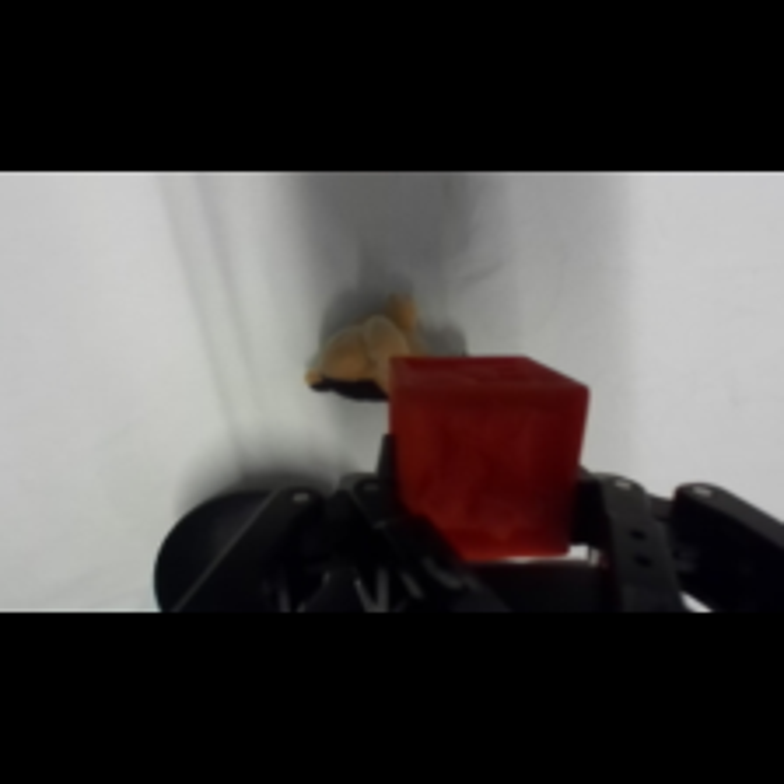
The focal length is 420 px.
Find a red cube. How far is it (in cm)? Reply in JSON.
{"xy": [484, 449], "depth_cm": 11.9}
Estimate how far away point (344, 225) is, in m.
0.310
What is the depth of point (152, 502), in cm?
36.2
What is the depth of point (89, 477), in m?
0.353
